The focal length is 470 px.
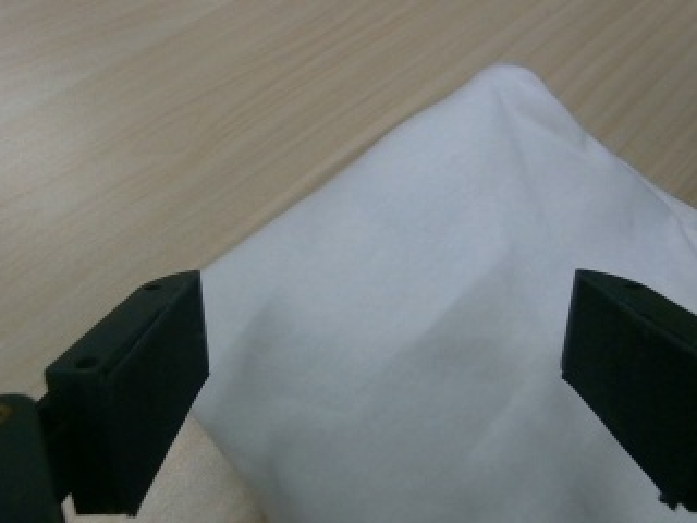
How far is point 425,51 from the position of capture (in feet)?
0.697

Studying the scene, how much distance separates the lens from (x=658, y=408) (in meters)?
0.068

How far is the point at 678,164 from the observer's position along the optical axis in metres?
0.185

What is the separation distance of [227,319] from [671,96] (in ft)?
0.691

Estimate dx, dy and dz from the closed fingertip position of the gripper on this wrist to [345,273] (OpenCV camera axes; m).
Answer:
(-0.010, -0.005, -0.012)

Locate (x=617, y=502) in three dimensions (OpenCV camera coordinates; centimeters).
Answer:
(5.1, 4.6, 8.9)

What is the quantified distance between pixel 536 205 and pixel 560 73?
130 mm

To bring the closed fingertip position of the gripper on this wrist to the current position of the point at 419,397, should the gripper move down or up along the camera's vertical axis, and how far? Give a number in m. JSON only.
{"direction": "down", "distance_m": 0.020}

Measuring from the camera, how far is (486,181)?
0.361 feet

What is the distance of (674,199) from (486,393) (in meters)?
0.130

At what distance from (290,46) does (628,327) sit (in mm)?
188

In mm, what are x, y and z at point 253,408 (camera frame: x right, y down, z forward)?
(-20, 31, 99)

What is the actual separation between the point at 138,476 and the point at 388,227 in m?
0.067

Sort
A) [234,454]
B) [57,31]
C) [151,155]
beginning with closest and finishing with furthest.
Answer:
[234,454] < [151,155] < [57,31]

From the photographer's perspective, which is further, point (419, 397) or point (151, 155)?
point (151, 155)

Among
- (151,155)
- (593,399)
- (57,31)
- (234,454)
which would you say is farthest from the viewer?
(57,31)

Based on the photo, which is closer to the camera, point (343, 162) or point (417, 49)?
point (343, 162)

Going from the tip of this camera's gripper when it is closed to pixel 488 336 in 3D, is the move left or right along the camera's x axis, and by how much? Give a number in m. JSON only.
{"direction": "right", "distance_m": 0.020}

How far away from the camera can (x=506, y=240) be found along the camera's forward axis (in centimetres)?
10.4

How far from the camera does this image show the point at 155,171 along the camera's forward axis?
6.99 inches

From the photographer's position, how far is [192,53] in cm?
20.8

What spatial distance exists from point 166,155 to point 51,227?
4.8cm

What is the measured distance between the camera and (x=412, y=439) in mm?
92

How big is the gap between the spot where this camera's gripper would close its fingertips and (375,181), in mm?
27

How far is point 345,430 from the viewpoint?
0.306 feet

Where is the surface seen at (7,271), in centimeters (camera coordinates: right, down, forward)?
(-11.4, 0.3, 15.6)

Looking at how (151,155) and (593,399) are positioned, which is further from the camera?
(151,155)
